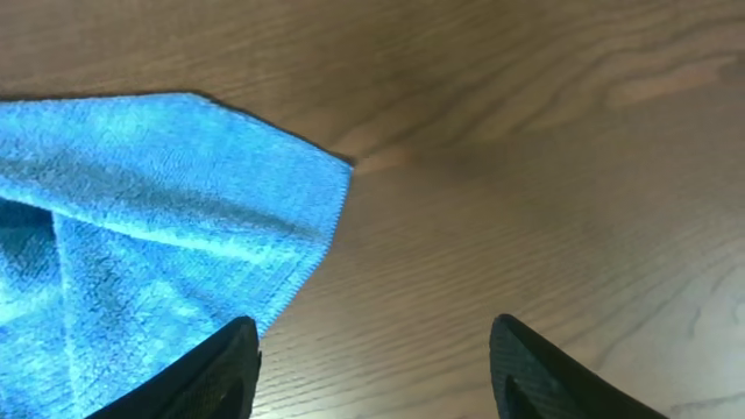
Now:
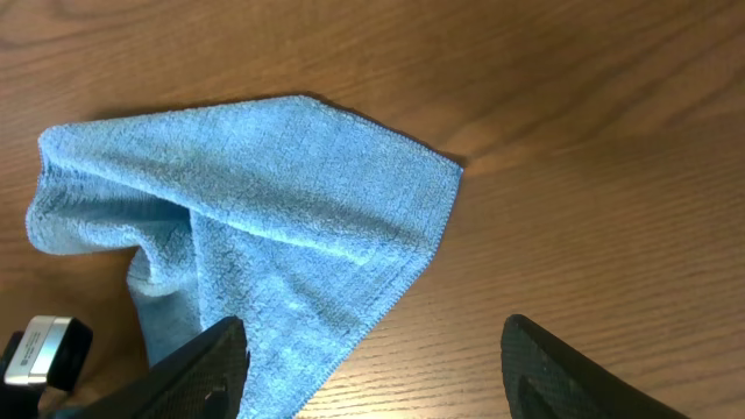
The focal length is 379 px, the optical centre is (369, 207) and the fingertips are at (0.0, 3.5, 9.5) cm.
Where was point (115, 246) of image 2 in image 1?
out of view
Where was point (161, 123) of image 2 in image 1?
[9, 115]
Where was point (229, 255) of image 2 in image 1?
[105, 262]
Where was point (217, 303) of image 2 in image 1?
[89, 316]
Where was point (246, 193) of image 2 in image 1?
[126, 193]
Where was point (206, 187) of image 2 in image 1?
[75, 187]
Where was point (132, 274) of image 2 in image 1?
out of view
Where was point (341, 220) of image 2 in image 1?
[235, 219]
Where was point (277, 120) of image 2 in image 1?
[162, 117]
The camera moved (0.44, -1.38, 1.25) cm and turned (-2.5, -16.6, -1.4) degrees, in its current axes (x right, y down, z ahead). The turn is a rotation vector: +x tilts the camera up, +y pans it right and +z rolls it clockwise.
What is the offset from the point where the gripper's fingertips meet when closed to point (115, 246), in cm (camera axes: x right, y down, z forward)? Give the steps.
In image 1: out of view, so can't triangulate
Estimated depth: about 28.1 cm
Right of the camera: about -19.0 cm
Down from the camera: about 2.9 cm
From the fingertips = (right, down, depth) - fingertips = (-19.0, 2.9, 28.1) - (0.0, 3.5, 9.5) = (-19.0, -0.6, 18.6) cm
If I closed now, would that point be between the fingertips? no
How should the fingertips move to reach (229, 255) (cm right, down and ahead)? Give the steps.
In image 1: (105, 262)
Lens distortion: small
With the camera's turn undone = (105, 262) rotated by (2.5, 16.6, 1.4) degrees = (244, 234)
Shift in y = 234 - 255 = -21 px
Pixels from centre = 234 - 207 = 27 px
Depth = (focal length * move down - pixels from centre * move ahead) / shift = (379 * (-1.38) - 27 * 1.25) / (-21) = (-523.02 - 33.75) / (-21) = -556.77 / (-21) = 26.5 cm
Right of the camera = (x - centre x) * depth / focal length = (229 - 369) * 26.5 / 379 = -9.8 cm
Down from the camera = (y - centre y) * depth / focal length = (255 - 207) * 26.5 / 379 = 3.4 cm
From the fingertips = (right, down, depth) - fingertips = (-9.8, 3.4, 26.5) - (0.0, 3.5, 9.5) = (-9.8, -0.1, 17.0) cm
If I closed now, would that point be between the fingertips? no
